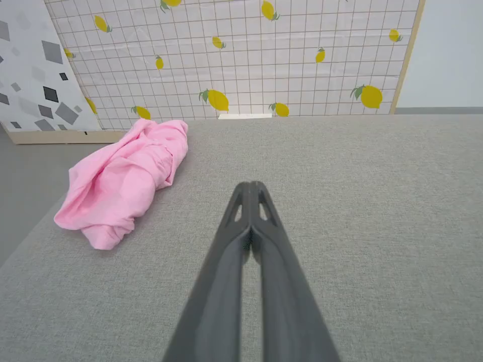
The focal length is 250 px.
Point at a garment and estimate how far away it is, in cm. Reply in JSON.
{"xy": [126, 181], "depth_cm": 27.7}
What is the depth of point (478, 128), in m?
0.39
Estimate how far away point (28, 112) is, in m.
1.10
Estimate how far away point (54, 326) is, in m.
0.21
